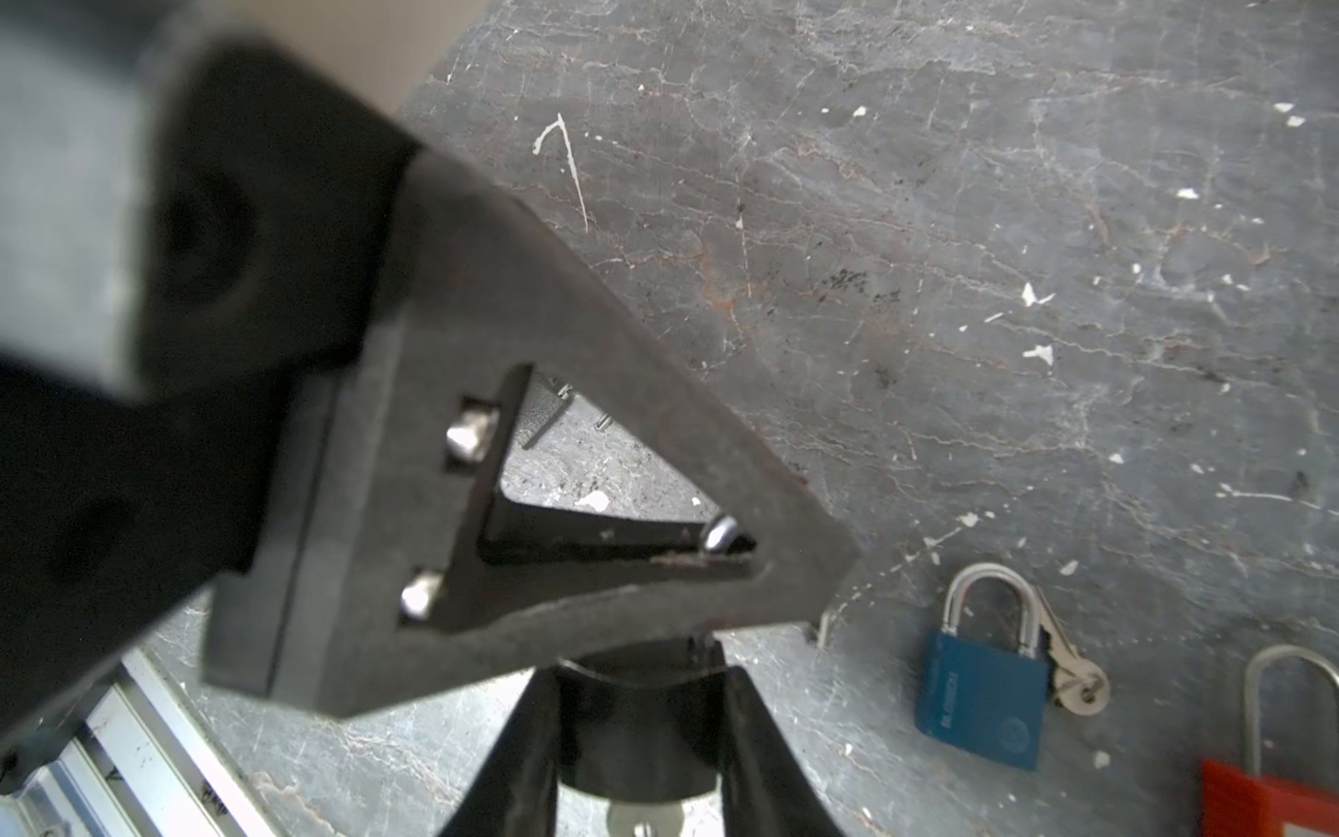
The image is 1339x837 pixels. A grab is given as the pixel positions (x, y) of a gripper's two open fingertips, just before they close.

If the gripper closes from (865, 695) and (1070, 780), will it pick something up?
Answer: Yes

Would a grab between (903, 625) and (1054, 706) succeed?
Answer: Yes

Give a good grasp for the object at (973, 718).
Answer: [[895, 624], [1066, 679]]

